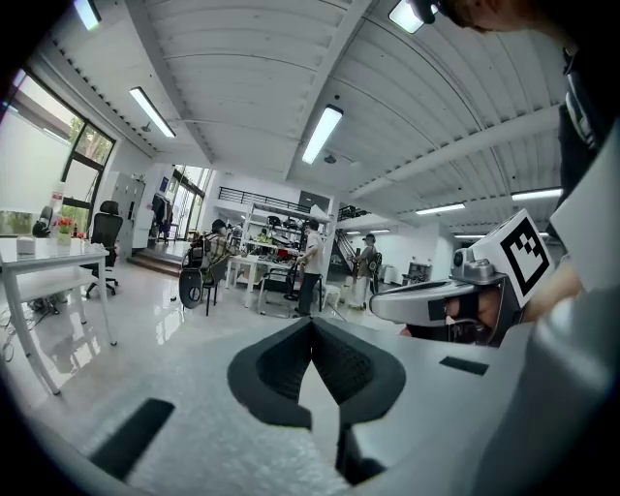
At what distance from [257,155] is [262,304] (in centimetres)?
311.1

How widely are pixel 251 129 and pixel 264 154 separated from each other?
78.7 cm

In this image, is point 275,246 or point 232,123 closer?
point 232,123

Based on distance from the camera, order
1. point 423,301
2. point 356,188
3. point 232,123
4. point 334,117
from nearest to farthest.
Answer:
point 423,301, point 334,117, point 232,123, point 356,188

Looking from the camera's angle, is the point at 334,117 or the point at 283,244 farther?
the point at 283,244

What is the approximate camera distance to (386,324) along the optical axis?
2.33 meters

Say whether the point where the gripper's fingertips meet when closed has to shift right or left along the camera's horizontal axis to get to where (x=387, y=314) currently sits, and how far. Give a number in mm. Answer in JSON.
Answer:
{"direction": "right", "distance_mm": 68}

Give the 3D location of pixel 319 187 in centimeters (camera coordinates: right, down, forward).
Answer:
(27.5, -158.3, 385.0)

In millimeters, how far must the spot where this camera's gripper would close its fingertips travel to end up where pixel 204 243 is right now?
1866

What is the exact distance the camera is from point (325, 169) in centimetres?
307.6

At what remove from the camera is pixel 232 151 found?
2754mm

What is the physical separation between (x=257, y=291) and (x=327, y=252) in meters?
2.03

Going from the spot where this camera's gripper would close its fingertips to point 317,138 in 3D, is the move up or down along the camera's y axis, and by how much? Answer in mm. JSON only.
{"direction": "up", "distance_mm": 1471}

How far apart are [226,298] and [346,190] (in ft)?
12.78

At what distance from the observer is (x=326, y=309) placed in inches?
107.67

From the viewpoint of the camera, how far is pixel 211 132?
2.08 metres

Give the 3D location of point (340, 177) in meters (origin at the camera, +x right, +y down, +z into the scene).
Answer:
(0.759, -1.635, 3.324)

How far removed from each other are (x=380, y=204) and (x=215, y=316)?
497.2cm

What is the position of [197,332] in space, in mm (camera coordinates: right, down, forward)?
(-1195, 939, 1195)

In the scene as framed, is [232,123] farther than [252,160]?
No

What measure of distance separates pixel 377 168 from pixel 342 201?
1.57 metres

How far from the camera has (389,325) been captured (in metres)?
2.24

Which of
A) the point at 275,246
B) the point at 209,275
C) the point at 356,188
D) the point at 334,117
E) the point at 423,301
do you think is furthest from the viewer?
the point at 356,188

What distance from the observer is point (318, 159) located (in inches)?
108.58

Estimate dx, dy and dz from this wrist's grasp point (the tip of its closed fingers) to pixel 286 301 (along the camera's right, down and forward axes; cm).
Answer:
(-46.2, 107.4, 266.0)

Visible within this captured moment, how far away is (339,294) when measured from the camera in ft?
9.52

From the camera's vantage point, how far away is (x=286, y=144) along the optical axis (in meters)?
2.40
